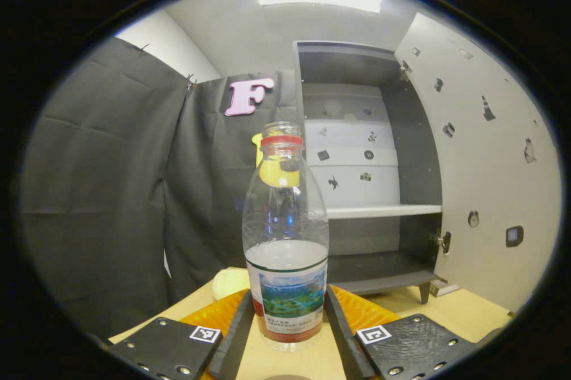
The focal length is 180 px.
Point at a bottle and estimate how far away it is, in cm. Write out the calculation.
Location: (284, 212)
Edge pixels: (242, 232), (328, 232)
Size in pixels = 328 - 242 = 86 px
Real size: about 5.6 cm
Distance = focal length * real size / size in pixels = 180 * 5.6 / 86 = 11.7 cm
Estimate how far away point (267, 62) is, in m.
1.787
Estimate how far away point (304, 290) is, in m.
0.101
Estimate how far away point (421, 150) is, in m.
0.450
